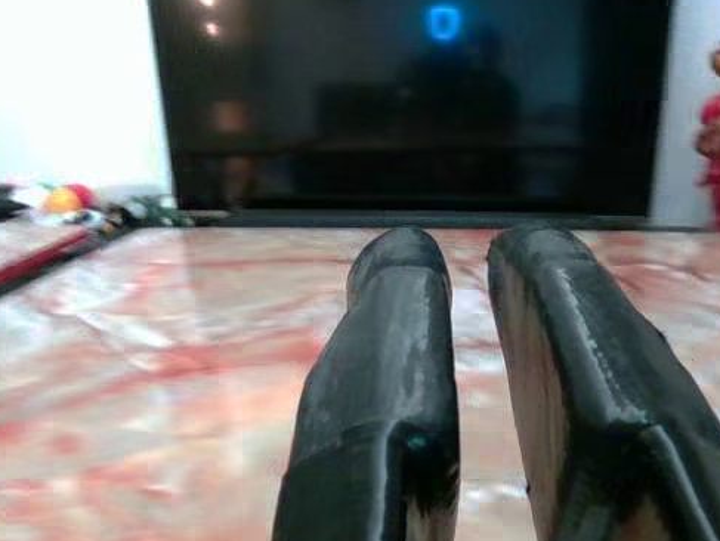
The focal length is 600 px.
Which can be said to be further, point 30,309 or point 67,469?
point 30,309

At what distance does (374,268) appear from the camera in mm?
83

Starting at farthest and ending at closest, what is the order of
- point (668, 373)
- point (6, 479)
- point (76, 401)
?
1. point (76, 401)
2. point (6, 479)
3. point (668, 373)

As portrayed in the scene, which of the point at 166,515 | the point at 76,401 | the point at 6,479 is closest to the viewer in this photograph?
the point at 166,515

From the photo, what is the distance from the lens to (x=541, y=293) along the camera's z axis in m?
0.072

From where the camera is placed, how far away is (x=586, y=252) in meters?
0.084

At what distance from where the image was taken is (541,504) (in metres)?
0.072

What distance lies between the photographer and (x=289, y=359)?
1.538ft

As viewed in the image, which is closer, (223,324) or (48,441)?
(48,441)

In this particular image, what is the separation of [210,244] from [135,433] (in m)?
0.472

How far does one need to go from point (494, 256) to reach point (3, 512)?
0.339 m

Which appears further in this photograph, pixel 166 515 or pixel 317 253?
pixel 317 253

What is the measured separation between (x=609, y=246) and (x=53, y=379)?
0.625 meters

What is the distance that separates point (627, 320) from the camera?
67 millimetres

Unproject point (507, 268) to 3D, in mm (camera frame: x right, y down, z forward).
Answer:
(22, 0, 86)

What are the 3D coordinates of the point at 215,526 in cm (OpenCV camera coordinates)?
(-7.3, 13.0, 30.2)

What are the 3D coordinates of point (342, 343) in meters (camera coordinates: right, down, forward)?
(-0.002, 0.009, 0.070)

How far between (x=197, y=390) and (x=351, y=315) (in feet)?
1.263

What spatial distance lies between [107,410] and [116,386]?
3.2 centimetres

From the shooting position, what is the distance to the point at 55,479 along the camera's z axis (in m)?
0.346

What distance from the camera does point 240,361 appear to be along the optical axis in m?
0.471

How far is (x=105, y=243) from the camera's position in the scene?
0.870m

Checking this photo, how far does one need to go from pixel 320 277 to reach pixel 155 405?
0.278 meters
